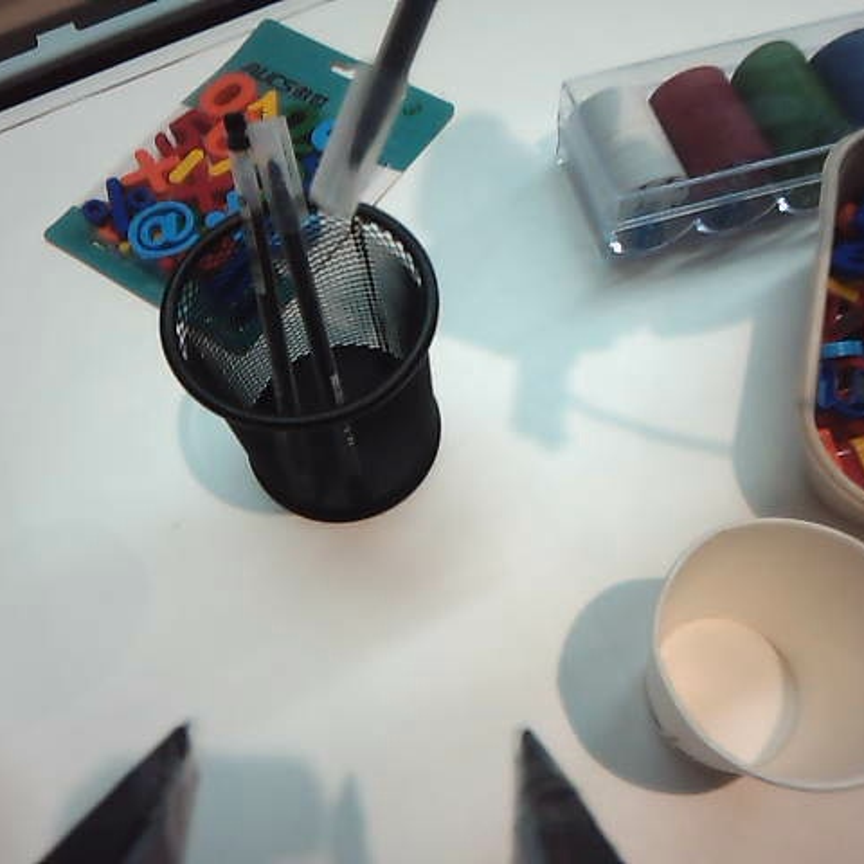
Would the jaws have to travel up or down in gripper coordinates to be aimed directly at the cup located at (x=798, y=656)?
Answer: Down
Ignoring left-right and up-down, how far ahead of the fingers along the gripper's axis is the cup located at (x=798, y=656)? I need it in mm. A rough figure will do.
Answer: 150 mm
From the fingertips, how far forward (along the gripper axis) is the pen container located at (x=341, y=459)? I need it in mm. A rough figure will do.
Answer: 200 mm
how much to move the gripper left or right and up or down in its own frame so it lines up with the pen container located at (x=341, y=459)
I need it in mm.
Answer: Left: 27 mm / down: 78 mm
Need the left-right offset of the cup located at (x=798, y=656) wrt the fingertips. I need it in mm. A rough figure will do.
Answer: Right: 136 mm
